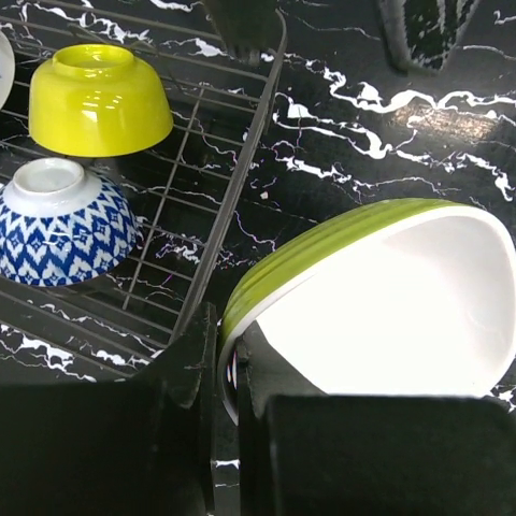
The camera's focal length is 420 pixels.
Nearer to camera: the dish rack seen at (116,319), or the yellow bowl seen at (97,97)? Use a full sentence.
Answer: Comparing how far the dish rack seen at (116,319) and the yellow bowl seen at (97,97) are from the camera, the nearer is the yellow bowl.
need width of the yellow bowl seen at (97,97)
Use a full sentence.
Answer: The real-world width of the yellow bowl seen at (97,97) is close to 9.9 cm.
From the dish rack seen at (116,319), how far is the blue-patterned bowl seen at (60,223)? Use a full sentence.
Answer: The dish rack seen at (116,319) and the blue-patterned bowl seen at (60,223) sit about 12.4 cm from each other.
